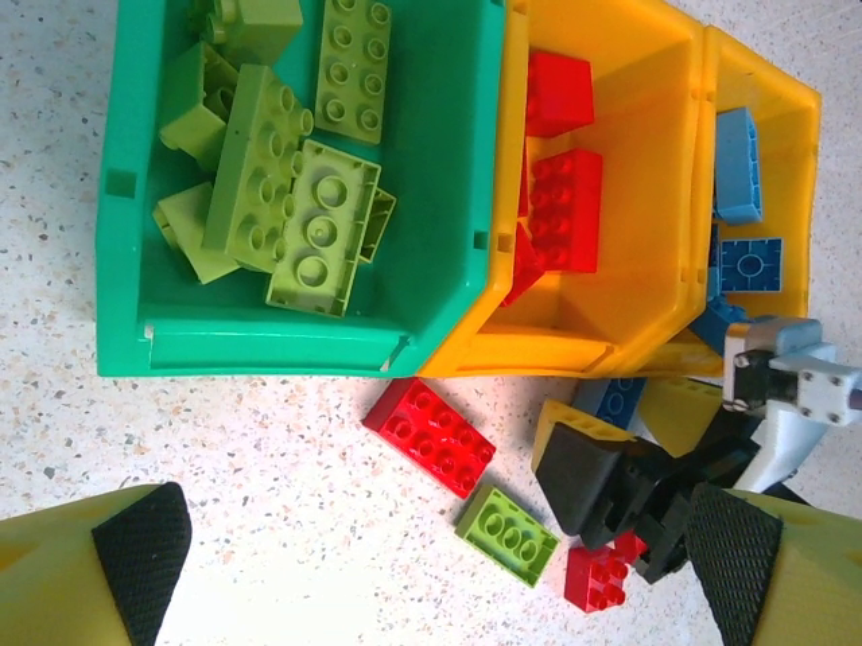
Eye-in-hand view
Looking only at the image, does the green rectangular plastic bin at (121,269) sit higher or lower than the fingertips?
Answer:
higher
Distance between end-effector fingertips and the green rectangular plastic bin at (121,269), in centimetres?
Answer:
10.6 cm
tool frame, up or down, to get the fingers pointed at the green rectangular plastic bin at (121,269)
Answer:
up
